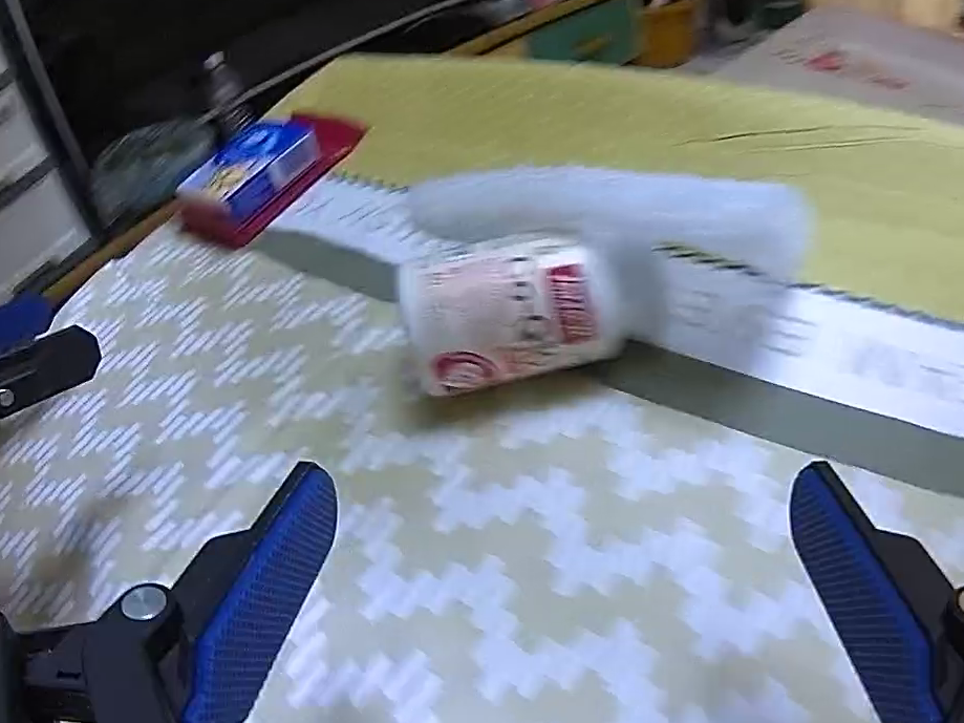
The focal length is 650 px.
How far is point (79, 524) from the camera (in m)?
0.20
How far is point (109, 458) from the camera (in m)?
0.22
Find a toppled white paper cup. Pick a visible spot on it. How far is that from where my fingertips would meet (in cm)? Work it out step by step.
Where the fingertips would meet: at (567, 479), depth ≈ 12.9 cm
Toppled white paper cup: at (511, 314), depth ≈ 19.8 cm
Forward = object depth − fingertip depth = 19.8 − 12.9 = 6.9 cm
Right of the fingertips ≈ -1.7 cm
Down from the fingertips ≈ -3.3 cm
Total distance = √(forward² + right² + down²) = √(6.9² + (-1.7)² + (-3.3)²) = 7.8 cm
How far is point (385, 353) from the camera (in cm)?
24.6
